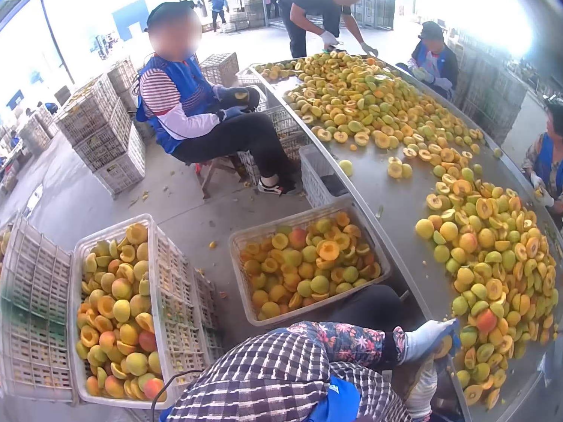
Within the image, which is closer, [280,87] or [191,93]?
[191,93]

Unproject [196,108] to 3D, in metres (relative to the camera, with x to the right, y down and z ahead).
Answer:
(-0.369, -0.455, 0.894)

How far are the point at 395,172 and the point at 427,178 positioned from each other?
17.6 centimetres

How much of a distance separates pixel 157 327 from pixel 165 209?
41.33 inches

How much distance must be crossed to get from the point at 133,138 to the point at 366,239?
1712mm

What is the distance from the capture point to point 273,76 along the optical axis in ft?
4.295

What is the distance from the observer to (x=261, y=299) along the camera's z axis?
0.795 metres

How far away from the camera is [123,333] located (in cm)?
40.2

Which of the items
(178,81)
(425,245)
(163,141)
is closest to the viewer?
(425,245)

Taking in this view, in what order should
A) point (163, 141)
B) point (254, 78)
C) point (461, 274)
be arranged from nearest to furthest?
point (461, 274), point (163, 141), point (254, 78)

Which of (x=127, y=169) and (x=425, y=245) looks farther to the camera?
(x=127, y=169)

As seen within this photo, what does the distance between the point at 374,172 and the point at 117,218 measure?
177.5 cm

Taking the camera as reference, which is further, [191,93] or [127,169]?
[127,169]

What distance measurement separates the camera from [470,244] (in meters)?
0.548

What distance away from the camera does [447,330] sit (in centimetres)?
32.1

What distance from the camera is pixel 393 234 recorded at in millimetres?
689

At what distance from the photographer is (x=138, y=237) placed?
56.8cm

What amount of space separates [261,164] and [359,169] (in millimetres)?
501

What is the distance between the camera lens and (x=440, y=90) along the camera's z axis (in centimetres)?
128.6

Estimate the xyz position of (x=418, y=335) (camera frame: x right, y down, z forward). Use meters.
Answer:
(0.270, 0.237, 0.341)

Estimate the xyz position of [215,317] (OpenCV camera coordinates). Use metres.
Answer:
(-0.278, 0.450, 0.875)

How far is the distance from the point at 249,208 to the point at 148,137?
125.1 centimetres

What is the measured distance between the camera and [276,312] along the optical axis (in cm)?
77.4
